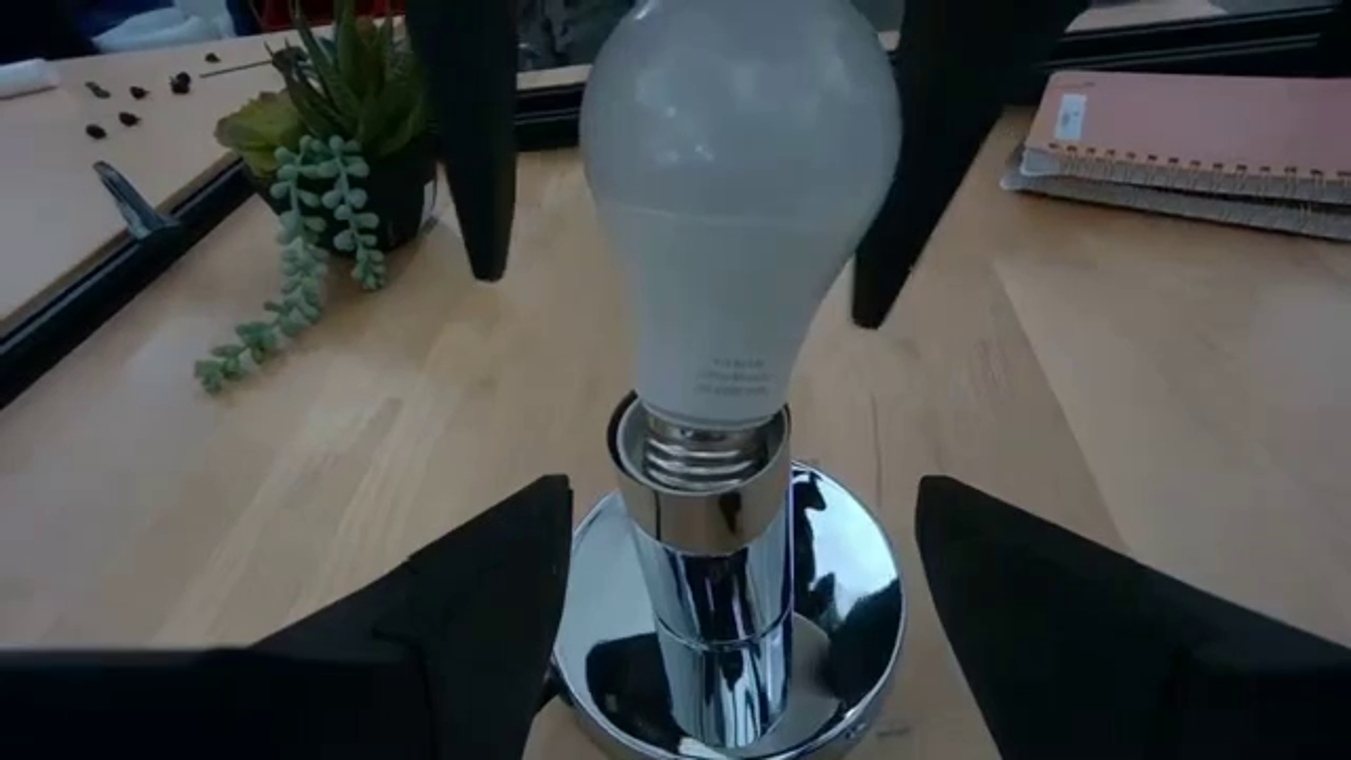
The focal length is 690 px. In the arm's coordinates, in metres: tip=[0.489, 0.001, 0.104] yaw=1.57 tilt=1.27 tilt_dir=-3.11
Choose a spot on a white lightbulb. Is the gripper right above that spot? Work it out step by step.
White lightbulb: pixel (763, 123)
Going straight down, the gripper lands at: (763, 734)
Gap right in the picture ≈ 0.007 m
Gap up in the picture ≈ 0.019 m
Picture right, in the arm's axes = (cos(yaw), sin(yaw)) = (cos(1.57), sin(1.57)) = (0.001, 1.000)
Picture up, in the arm's axes = (-sin(yaw), cos(yaw)) = (-1.000, 0.001)
Move = gap right * picture right + gap up * picture up = 0.007 * (0.001, 1.000) + 0.019 * (-1.000, 0.001) = (-0.019, 0.007) m
New position = tip + move = (0.489, 0.001) + (-0.019, 0.007) = (0.470, 0.008) m
Length of the move = sqrt((-0.019)^2 + 0.007^2) = 0.02025 m
Lined up (within 0.02 m)? 0.02025 >= 0.02, so no
